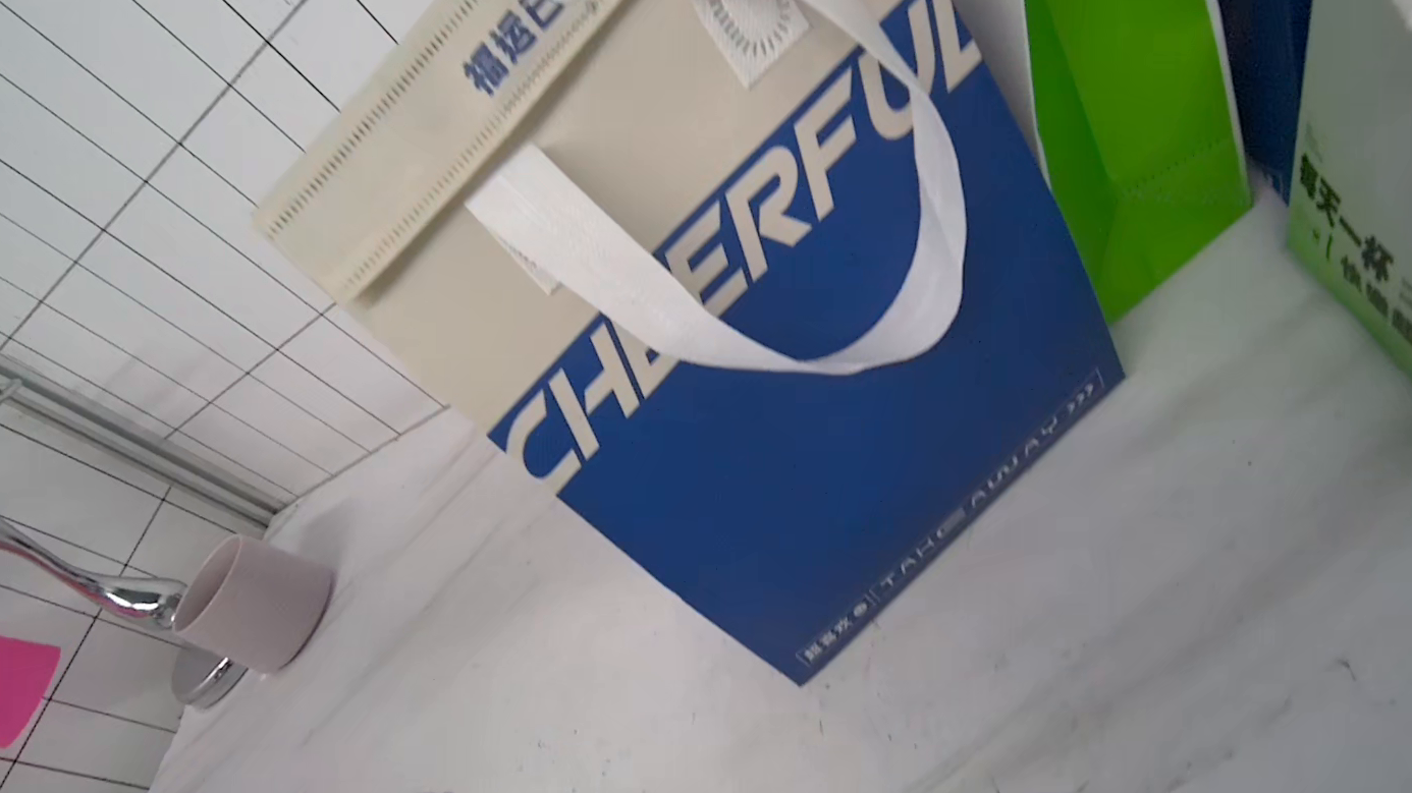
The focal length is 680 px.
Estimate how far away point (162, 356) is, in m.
0.721
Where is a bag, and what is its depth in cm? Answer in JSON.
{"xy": [692, 76], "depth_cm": 20.1}
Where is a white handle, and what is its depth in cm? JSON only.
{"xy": [529, 204], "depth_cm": 19.6}
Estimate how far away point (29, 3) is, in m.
0.482
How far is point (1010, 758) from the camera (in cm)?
25.8
